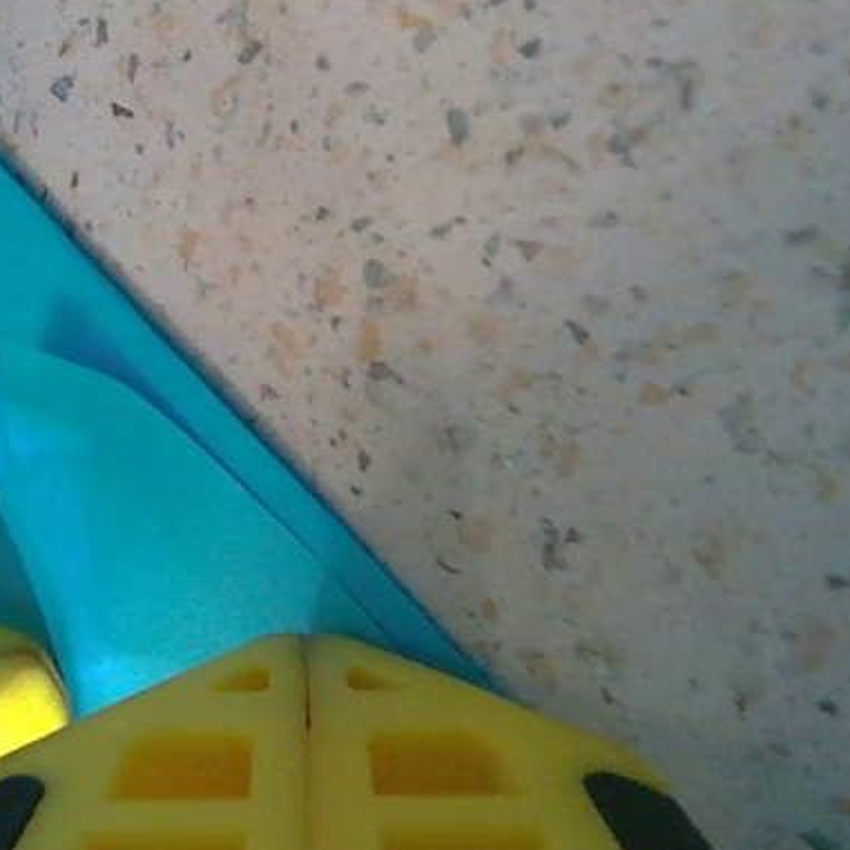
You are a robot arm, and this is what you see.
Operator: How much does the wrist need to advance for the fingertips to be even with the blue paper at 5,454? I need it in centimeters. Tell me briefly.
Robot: Approx. 3.8 centimetres.
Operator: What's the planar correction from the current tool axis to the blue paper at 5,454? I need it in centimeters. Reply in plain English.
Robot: 4.4 centimetres to the left and 0.4 centimetres up in the gripper's frame.
